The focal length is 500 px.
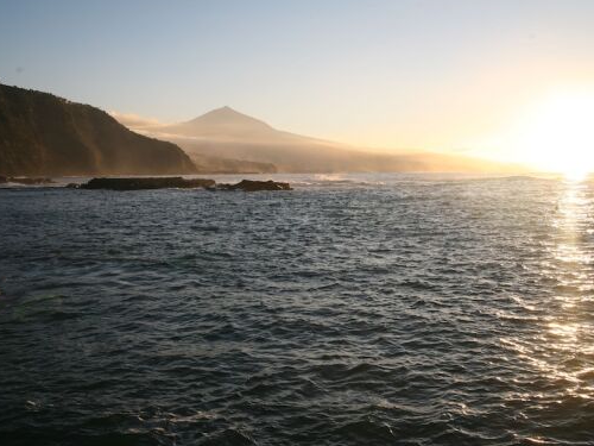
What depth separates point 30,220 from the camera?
53.7 m

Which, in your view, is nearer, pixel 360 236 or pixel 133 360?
pixel 133 360

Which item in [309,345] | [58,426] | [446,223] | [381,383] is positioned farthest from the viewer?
[446,223]

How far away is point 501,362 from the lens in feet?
50.8

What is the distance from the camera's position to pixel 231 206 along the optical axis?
251ft

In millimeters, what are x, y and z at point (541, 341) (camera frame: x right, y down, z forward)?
(8359, 4074, 17308)

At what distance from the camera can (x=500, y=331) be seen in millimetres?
18376

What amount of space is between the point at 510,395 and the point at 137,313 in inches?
561

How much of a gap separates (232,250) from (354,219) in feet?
80.5

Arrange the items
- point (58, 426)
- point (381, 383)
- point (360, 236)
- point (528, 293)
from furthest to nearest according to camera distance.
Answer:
point (360, 236), point (528, 293), point (381, 383), point (58, 426)

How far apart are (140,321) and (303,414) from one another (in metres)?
9.61

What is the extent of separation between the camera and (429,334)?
1798 centimetres

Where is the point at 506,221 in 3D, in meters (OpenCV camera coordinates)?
(23.36, -0.12, 56.41)

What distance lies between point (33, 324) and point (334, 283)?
13.9 meters

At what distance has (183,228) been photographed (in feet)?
163

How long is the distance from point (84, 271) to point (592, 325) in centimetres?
2523

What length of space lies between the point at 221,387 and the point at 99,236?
33.5m

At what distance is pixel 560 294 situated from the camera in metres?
23.9

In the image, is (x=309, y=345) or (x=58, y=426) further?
(x=309, y=345)

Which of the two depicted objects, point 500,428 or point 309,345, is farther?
point 309,345

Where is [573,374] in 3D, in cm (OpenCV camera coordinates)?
(802, 439, 1468)

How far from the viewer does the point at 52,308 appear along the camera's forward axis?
69.0ft

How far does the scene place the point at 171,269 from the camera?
97.8 feet
